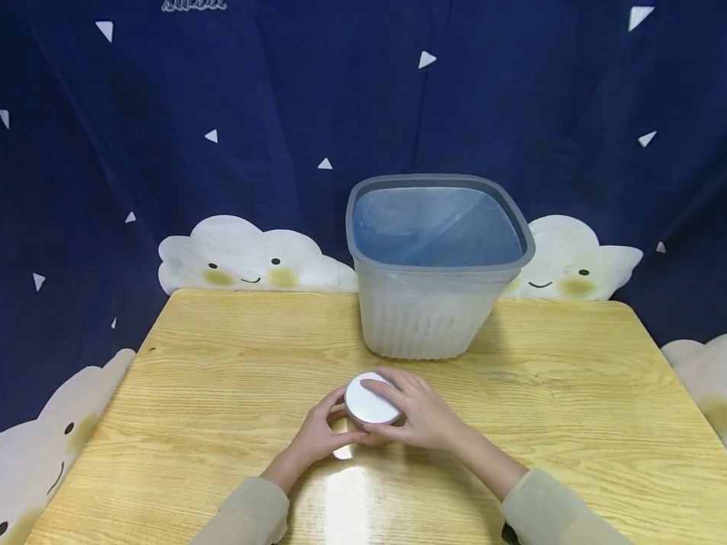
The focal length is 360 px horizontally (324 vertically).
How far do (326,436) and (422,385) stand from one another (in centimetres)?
15.5

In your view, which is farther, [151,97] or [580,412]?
[580,412]

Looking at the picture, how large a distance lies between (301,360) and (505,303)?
441mm

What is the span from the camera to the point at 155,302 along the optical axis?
2.469ft

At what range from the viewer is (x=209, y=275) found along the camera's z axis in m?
0.76

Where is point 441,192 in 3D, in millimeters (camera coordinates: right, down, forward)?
(132, -152, 630)

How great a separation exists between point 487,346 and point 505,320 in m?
0.08

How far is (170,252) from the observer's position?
28.63 inches

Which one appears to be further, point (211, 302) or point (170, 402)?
point (211, 302)

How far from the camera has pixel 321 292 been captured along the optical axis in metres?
0.81

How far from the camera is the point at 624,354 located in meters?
0.70

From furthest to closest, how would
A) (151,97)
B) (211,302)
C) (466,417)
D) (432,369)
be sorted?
1. (211,302)
2. (432,369)
3. (466,417)
4. (151,97)

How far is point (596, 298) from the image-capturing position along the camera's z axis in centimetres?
79.9

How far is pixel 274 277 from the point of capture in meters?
0.78

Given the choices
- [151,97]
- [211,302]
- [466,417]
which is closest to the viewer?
[151,97]

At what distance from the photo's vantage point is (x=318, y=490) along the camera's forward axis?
0.52 m

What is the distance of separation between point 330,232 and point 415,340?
0.894 ft

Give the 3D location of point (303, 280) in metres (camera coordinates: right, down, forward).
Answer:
(-0.133, 0.021, 0.794)

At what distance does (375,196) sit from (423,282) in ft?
0.75

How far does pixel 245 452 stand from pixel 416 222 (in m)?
0.52

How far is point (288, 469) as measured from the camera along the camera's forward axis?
18.58 inches

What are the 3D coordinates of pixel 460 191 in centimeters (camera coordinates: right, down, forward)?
(16.2, -15.0, 62.1)

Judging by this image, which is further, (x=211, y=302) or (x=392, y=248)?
(x=211, y=302)
